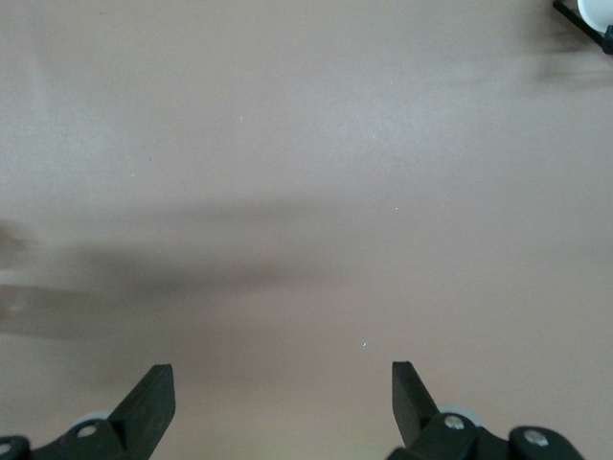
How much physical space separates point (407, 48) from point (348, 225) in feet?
0.862

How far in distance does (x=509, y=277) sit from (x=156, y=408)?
571 mm

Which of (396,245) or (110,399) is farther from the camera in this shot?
(110,399)

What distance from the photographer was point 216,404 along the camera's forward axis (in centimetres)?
64.1

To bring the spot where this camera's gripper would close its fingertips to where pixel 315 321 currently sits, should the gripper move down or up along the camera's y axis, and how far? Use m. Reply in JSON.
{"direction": "down", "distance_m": 0.086}

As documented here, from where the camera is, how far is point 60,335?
62.6 centimetres

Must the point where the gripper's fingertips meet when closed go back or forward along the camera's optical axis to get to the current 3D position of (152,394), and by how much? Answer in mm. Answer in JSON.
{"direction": "back", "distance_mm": 35}

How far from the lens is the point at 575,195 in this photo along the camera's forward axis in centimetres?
54.1

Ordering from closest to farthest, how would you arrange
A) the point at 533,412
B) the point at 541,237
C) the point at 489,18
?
the point at 489,18 → the point at 541,237 → the point at 533,412

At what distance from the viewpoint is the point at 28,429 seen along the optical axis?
0.668m

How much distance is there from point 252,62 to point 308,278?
1.081 ft

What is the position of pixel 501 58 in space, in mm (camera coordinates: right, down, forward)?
(266, -239, 508)

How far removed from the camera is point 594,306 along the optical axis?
1.884ft

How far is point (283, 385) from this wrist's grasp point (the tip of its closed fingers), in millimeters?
507

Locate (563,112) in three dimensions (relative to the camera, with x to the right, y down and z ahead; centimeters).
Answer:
(36.0, -16.8, 51.9)

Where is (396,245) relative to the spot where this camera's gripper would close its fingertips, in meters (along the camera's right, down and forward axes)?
(0.144, -0.038, 0.405)

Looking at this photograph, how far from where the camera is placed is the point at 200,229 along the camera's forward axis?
0.577 m

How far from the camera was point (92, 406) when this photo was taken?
0.650m

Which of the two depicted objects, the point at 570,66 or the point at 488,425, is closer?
the point at 570,66

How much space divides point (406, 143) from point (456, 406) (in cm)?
44.6

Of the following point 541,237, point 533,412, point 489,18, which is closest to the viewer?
point 489,18

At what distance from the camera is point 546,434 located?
0.307 ft

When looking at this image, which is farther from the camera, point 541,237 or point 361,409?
point 361,409

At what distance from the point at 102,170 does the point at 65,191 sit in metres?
0.072

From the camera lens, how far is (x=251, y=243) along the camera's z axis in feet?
1.898

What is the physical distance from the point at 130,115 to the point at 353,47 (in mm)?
339

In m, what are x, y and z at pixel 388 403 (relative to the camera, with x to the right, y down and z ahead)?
(0.135, 0.293, 0.626)
